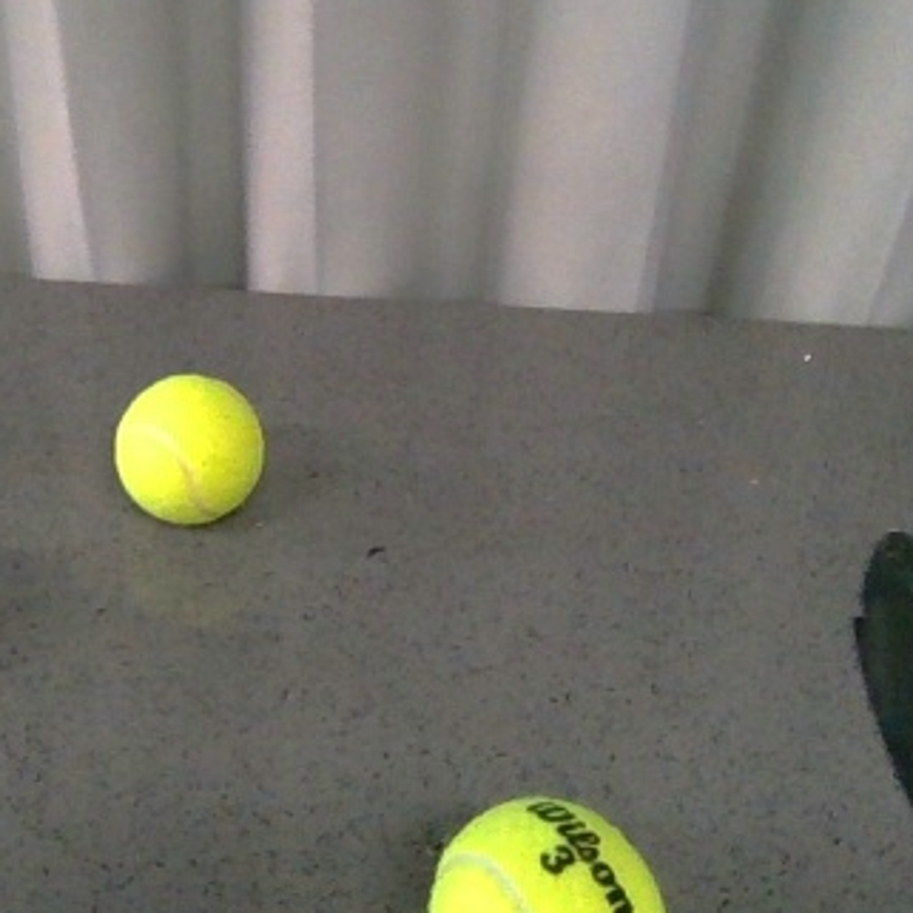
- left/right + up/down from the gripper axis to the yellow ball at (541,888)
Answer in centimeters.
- Aligning the claw with the yellow ball at (541,888) in the gripper's frame takes 5.8 cm to the right and 21.9 cm down.
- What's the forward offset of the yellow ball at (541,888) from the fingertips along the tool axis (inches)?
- 4.3 in from the fingertips.
